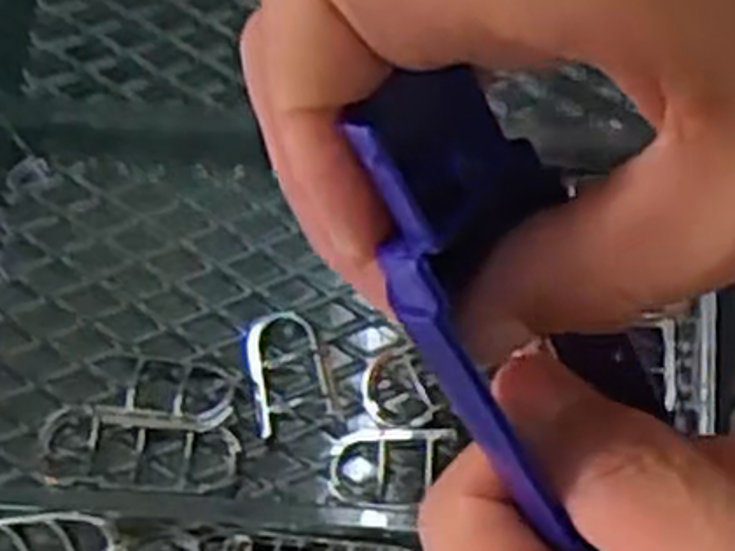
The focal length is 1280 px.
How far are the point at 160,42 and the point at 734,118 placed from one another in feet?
0.756

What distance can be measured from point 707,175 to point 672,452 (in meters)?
0.048

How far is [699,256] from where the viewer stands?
19.9 centimetres

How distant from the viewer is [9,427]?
35.0 cm

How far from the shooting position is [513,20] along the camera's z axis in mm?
182

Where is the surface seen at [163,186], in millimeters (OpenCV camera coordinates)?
(-56, -24, 368)

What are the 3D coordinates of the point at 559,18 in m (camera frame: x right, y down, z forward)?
(0.027, -0.036, 0.180)

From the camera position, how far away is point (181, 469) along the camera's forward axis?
1.123ft

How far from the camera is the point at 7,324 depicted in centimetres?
36.0

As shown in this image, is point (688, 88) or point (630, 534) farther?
point (630, 534)

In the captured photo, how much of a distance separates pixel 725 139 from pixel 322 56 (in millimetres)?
61

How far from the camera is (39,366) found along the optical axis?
35.6cm

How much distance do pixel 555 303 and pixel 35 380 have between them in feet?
0.622

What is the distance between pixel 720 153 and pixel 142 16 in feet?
0.775

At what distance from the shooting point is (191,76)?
380 millimetres

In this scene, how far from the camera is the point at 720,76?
0.185m

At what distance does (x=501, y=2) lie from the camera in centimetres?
18.1

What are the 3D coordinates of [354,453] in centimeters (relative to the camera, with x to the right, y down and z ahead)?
(-0.3, 4.7, 33.7)

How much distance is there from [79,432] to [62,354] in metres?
0.023
